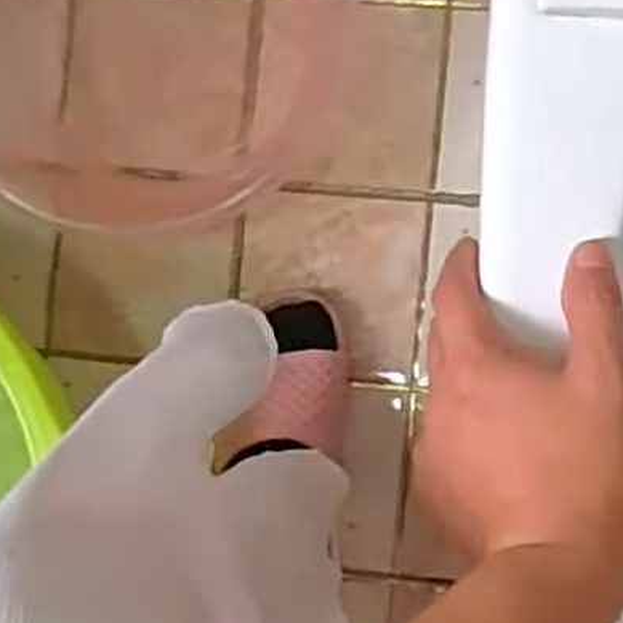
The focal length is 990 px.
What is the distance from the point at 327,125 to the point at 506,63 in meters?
0.423

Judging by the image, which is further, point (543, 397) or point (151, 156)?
point (151, 156)

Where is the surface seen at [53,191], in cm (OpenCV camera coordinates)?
(-19.5, -9.1, 77.0)

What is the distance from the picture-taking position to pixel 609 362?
326 millimetres

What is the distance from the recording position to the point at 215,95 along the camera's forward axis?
799 mm

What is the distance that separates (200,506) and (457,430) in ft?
0.370

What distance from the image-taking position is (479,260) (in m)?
0.387

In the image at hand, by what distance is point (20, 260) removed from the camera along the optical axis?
2.789 feet

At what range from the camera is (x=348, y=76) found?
0.793m

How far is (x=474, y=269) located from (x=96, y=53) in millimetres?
509

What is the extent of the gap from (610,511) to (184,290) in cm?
54.3

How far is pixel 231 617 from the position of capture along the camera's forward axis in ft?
1.241

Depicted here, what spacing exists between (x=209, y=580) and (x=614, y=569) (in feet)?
0.495

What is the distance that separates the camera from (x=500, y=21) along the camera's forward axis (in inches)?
15.00

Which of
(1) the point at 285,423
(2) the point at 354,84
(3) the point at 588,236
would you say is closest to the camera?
(3) the point at 588,236

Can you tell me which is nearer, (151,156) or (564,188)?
(564,188)

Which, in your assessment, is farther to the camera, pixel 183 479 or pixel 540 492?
pixel 183 479

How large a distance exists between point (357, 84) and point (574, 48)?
0.439m

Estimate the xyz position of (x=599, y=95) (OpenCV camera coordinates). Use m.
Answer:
(0.109, -0.082, 0.368)

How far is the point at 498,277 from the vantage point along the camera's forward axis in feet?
1.223

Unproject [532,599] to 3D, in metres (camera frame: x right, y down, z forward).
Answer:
(0.068, 0.089, 0.301)

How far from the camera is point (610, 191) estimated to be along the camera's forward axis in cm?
36.7

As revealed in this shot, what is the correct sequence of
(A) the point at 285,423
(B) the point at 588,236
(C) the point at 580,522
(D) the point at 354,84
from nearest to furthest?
(C) the point at 580,522
(B) the point at 588,236
(A) the point at 285,423
(D) the point at 354,84
